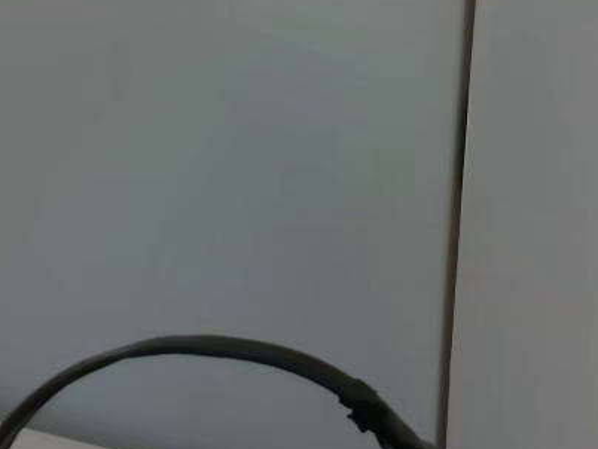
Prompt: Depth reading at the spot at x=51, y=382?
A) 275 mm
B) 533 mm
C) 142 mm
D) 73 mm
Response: B

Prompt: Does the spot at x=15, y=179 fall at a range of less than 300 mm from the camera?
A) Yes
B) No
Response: B

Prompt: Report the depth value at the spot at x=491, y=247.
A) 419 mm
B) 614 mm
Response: A

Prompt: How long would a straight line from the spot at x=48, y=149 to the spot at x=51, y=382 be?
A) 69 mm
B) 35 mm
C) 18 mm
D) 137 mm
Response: D

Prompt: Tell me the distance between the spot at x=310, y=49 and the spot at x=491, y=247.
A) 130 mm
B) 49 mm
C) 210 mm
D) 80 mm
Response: A

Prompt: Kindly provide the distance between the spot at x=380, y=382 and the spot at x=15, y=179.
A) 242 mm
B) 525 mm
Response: A

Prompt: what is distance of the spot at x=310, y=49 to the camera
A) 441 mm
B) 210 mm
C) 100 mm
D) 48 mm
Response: A

